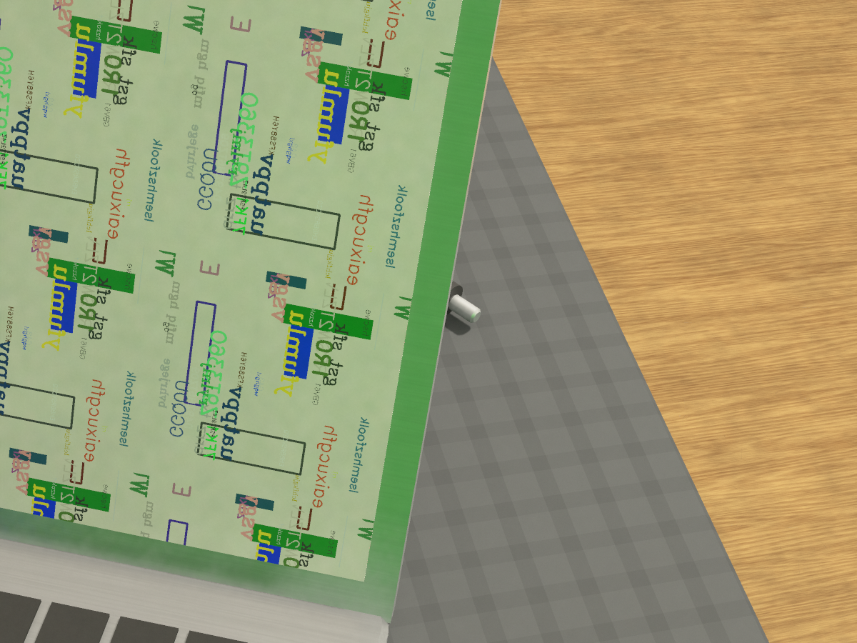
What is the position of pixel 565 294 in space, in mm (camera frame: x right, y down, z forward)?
(47, -9, 554)

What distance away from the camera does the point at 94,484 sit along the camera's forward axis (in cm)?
43.7

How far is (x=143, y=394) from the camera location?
0.427 meters

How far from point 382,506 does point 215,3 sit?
13.8 centimetres

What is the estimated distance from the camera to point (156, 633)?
0.428m

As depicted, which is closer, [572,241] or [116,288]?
[116,288]

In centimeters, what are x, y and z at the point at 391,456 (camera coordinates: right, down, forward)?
(-1.0, 3.6, 42.5)

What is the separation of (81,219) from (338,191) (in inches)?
2.67

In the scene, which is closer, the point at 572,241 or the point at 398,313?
the point at 398,313

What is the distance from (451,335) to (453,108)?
151 millimetres

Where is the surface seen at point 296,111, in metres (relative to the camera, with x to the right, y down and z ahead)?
(-0.033, -0.052, 0.400)

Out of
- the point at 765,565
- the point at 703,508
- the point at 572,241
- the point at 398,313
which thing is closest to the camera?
the point at 398,313

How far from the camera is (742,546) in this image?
1641mm

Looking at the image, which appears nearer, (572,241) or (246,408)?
(246,408)

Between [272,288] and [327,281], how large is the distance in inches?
0.57

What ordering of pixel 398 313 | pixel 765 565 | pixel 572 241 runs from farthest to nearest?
pixel 765 565 → pixel 572 241 → pixel 398 313

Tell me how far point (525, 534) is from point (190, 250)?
138 mm

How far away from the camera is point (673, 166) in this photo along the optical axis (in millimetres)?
2071

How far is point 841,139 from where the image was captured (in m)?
2.146

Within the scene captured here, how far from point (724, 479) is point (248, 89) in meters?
1.370

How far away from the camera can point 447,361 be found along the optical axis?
52.6 cm

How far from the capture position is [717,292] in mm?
1909

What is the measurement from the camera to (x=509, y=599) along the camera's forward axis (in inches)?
18.19
